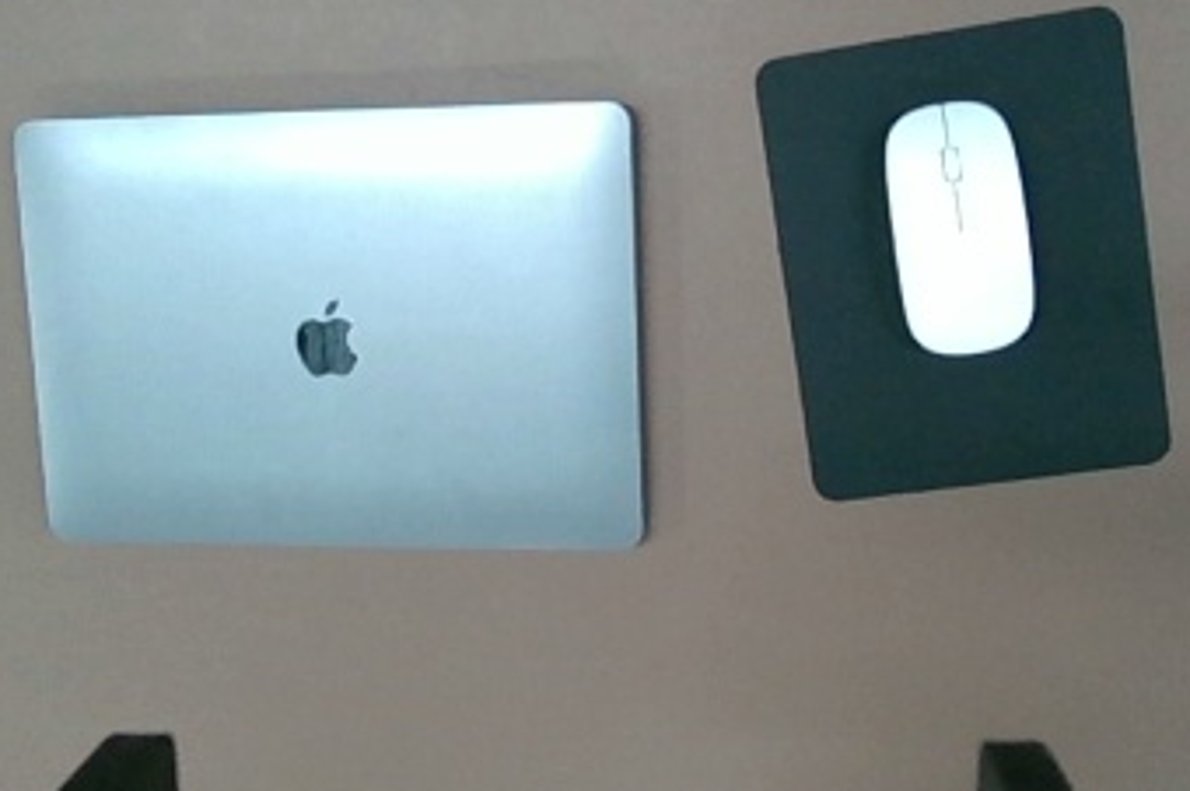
(1) Which is physically smaller: the white mouse located at (950, 152), or the laptop located at (327, 327)?
Solution: The white mouse
(2) Horizontal direction for moving the white mouse located at (950, 152) to the laptop located at (327, 327)? (left/right)
Solution: Left
(3) If the robot picked up the white mouse located at (950, 152) and carried it over to the laptop located at (327, 327), would it move up or down in the image?
Solution: Down
